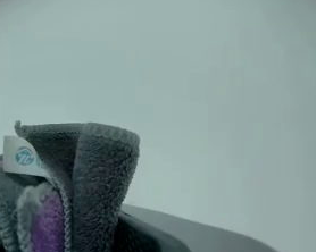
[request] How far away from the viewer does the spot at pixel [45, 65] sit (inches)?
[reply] 22.6 inches
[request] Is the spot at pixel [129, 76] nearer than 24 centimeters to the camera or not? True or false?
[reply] false
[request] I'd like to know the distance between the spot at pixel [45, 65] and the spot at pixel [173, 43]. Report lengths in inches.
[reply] 20.4 inches
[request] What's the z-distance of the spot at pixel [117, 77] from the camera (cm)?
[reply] 57.9 centimeters
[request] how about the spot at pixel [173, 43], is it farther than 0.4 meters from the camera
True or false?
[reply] true
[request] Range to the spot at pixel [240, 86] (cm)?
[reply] 60.5 centimeters
